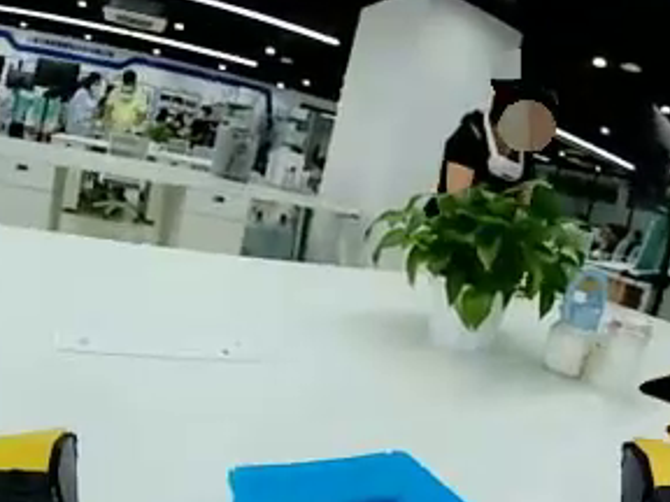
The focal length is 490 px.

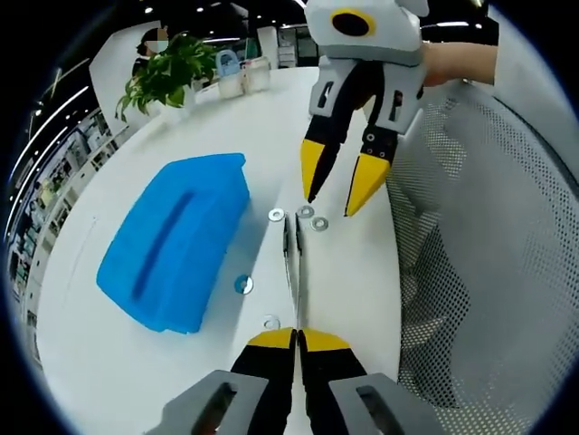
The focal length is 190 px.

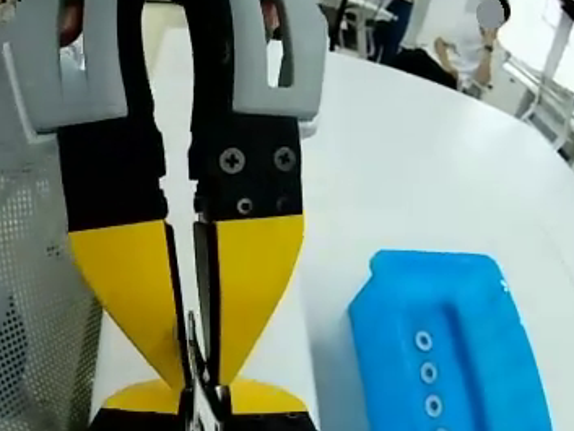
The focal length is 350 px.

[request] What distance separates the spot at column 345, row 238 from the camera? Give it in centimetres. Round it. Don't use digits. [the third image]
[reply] twenty-eight centimetres
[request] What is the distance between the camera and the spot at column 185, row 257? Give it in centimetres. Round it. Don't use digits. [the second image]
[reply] eleven centimetres
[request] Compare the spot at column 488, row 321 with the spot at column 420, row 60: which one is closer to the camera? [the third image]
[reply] the spot at column 488, row 321
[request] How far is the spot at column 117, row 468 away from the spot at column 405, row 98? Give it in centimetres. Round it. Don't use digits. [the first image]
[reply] two hundred eighty-six centimetres
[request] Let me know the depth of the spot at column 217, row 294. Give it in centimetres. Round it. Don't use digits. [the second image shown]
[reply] fifteen centimetres
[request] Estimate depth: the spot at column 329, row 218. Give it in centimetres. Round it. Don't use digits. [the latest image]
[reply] twenty-nine centimetres
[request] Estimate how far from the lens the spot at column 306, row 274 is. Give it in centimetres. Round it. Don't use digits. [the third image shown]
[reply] twenty-four centimetres
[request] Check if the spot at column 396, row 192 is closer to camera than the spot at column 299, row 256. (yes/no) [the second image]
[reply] no
